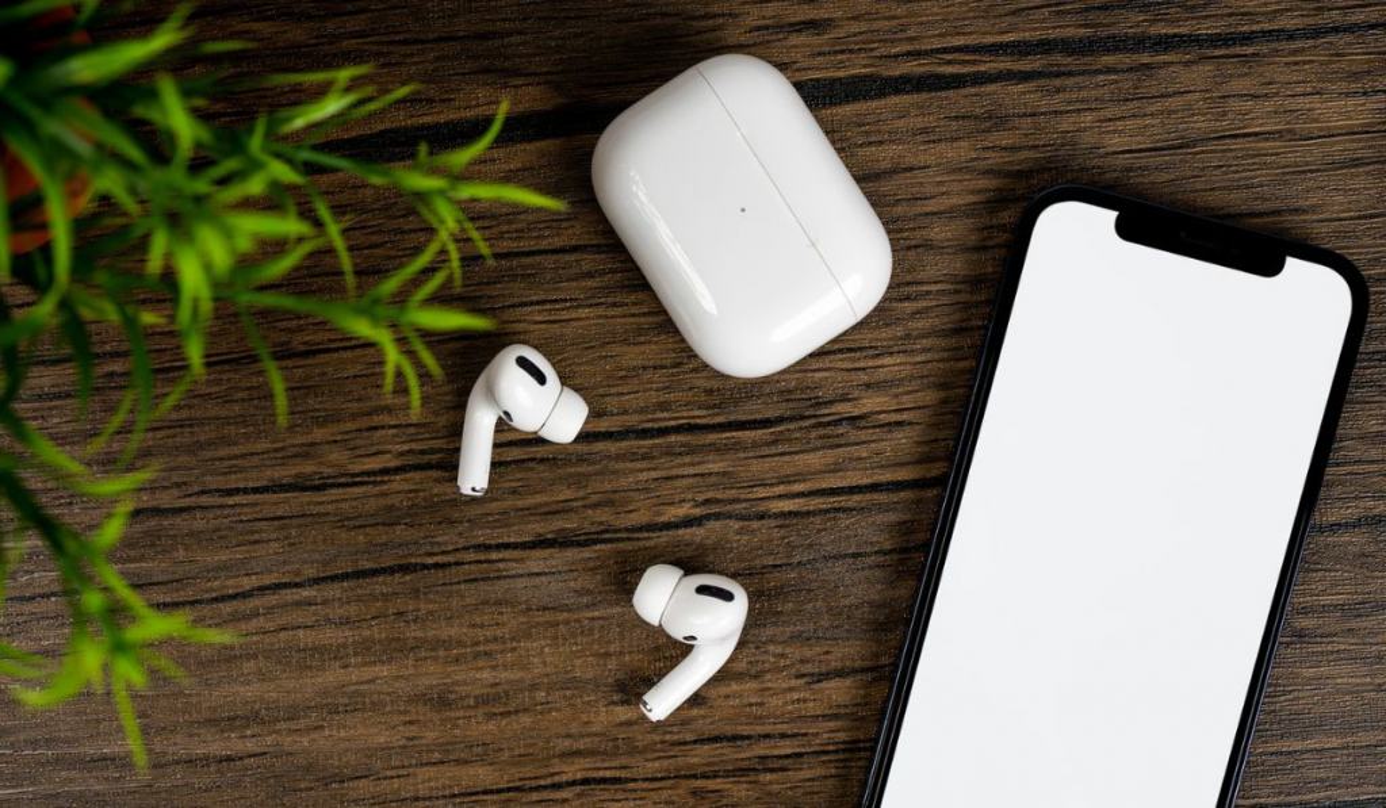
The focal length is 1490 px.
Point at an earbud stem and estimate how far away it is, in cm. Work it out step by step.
Pixel: (477, 443)
Edges: (471, 496), (483, 376)
Apparent size = √((483 - 471)² + (496 - 376)²) = 121 px
Real size ≈ 2.5 cm
Depth = focal length × real size / apparent size = 1490 × 2.5 / 121 = 30.8 cm
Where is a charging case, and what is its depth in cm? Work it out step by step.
Pixel: (742, 215)
Edges: (658, 91), (822, 343)
Apparent size = √((822 - 658)² + (343 - 91)²) = 301 px
Real size ≈ 6.0 cm
Depth = focal length × real size / apparent size = 1490 × 6.0 / 301 = 29.7 cm
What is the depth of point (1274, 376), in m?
0.324
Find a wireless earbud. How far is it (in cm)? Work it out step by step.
Pixel: (692, 625)
Edges: (667, 716), (697, 575)
Apparent size = √((697 - 667)² + (716 - 575)²) = 144 px
Real size ≈ 3.0 cm
Depth = focal length × real size / apparent size = 1490 × 3.0 / 144 = 31.0 cm
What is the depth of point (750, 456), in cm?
32.2
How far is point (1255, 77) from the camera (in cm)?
32.2
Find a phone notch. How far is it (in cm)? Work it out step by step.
Pixel: (1202, 240)
Edges: (1117, 219), (1283, 261)
Apparent size = √((1283 - 1117)² + (261 - 219)²) = 171 px
Real size ≈ 3.7 cm
Depth = focal length × real size / apparent size = 1490 × 3.7 / 171 = 32.2 cm
